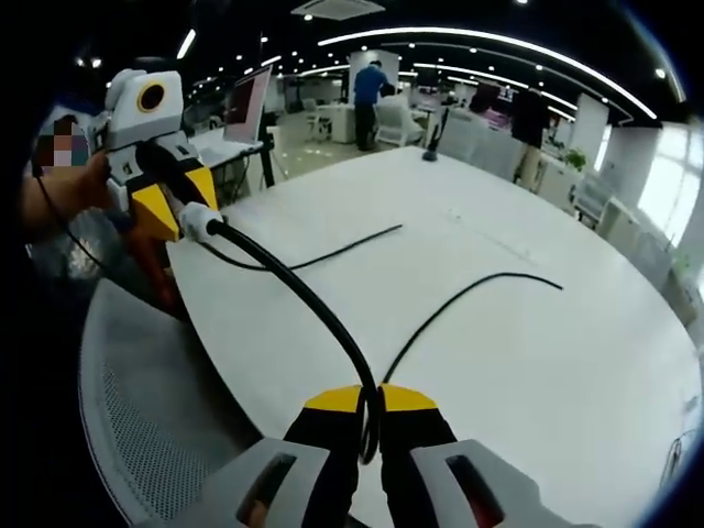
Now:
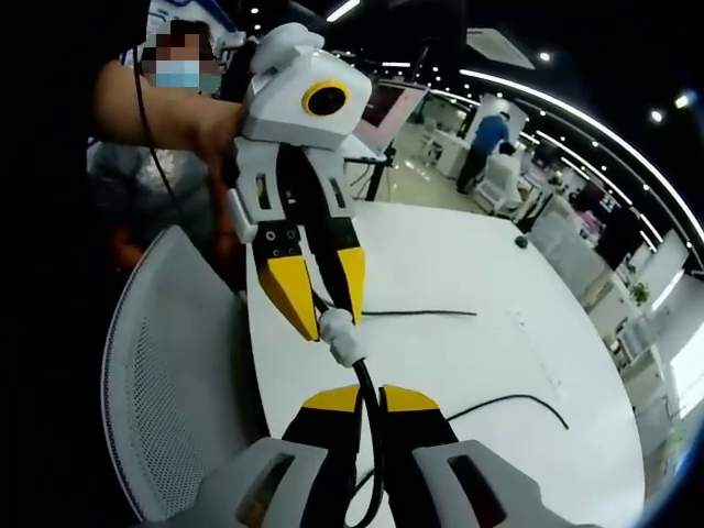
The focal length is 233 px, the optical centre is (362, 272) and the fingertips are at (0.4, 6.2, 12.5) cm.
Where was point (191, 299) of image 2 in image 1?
[139, 330]
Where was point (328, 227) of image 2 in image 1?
[177, 167]
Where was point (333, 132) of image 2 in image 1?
[168, 117]
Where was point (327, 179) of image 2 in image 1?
[174, 147]
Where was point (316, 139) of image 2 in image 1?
[158, 127]
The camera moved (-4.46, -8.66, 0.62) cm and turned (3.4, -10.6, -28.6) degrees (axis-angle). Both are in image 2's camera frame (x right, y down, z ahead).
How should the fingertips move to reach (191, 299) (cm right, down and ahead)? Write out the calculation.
Match in image 1: (139, 330)
Lens distortion: too large to triangulate
Depth by eye ≈ 24.0 cm
Right of the camera ≈ -22.0 cm
Down from the camera ≈ 3.5 cm
Offset = (right, down, depth) − fingertips = (-22.0, 3.5, 24.0) − (0.4, 6.2, 12.5) = (-22.4, -2.7, 11.5) cm
Between the fingers? no
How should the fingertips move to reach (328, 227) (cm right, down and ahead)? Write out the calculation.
Match in image 1: (177, 167)
Lens distortion: too large to triangulate
Depth by eye ≈ 14.9 cm
Right of the camera = (x − centre x) × depth / focal length = (328 − 362) × 14.9 / 233 = -2.2 cm
Down from the camera = (y − centre y) × depth / focal length = (227 − 272) × 14.9 / 233 = -2.9 cm
Offset = (right, down, depth) − fingertips = (-2.2, -2.9, 14.9) − (0.4, 6.2, 12.5) = (-2.6, -9.1, 2.4) cm
Between the fingers? no
